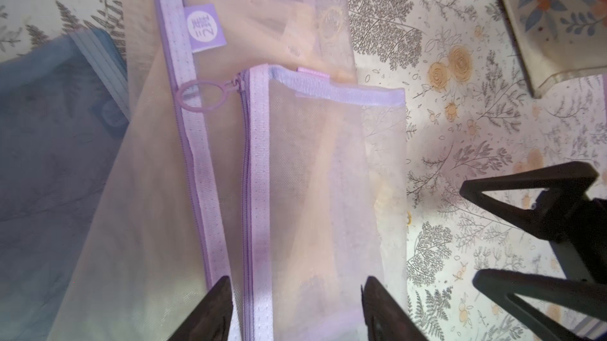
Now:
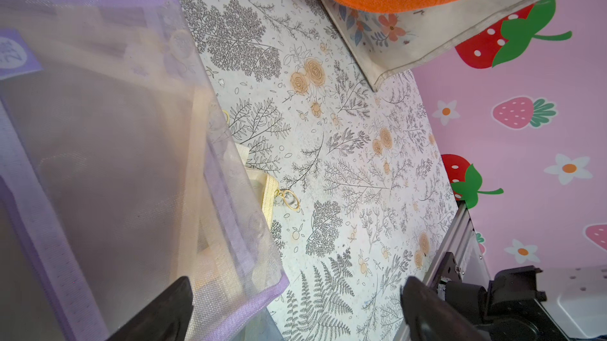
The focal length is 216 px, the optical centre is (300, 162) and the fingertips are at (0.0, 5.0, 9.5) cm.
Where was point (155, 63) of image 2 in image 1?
[307, 42]
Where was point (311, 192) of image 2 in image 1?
[423, 210]
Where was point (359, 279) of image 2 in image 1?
[455, 327]
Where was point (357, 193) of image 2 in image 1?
[477, 224]
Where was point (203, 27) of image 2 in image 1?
[348, 2]
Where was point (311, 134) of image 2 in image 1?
[438, 141]
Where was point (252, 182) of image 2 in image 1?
[369, 184]
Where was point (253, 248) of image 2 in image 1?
[354, 255]
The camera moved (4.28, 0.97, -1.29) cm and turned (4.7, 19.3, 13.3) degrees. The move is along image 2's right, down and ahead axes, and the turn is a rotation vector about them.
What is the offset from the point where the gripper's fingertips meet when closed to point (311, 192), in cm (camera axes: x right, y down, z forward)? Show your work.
In image 1: (423, 210)
Lens distortion: small
Corrected for the turn = (423, 210) rotated by (-4.7, -19.3, -13.3) degrees = (350, 203)
Parallax in x = 350 - 311 = 39 px
Pixels from centre = 350 - 300 = 50 px
Depth = (focal length * move right - pixels from centre * move ahead) / parallax = (216 * 4.28 - 50 * (-1.29)) / 39 = (924.48 - (-64.5)) / 39 = 988.98 / 39 = 25.4 cm
Right of the camera ≈ 1.3 cm
Down from the camera ≈ 3.3 cm
Offset = (right, down, depth) - fingertips = (1.3, 3.3, 25.4) - (0.0, 5.0, 9.5) = (1.3, -1.7, 15.9) cm
If I closed now, would that point be between the fingertips? no
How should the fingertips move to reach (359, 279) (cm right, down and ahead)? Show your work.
In image 1: (455, 327)
Lens distortion: small
Corrected for the turn = (455, 327) rotated by (-4.7, -19.3, -13.3) degrees = (398, 295)
Parallax in x = 398 - 359 = 39 px
Pixels from centre = 398 - 300 = 98 px
Depth = (focal length * move right - pixels from centre * move ahead) / parallax = (216 * 4.28 - 98 * (-1.29)) / 39 = (924.48 - (-126.42)) / 39 = 1050.9 / 39 = 26.9 cm
Right of the camera ≈ 7.4 cm
Down from the camera ≈ 13.8 cm
Offset = (right, down, depth) - fingertips = (7.4, 13.8, 26.9) - (0.0, 5.0, 9.5) = (7.4, 8.8, 17.4) cm
If I closed now, would that point be between the fingertips? no
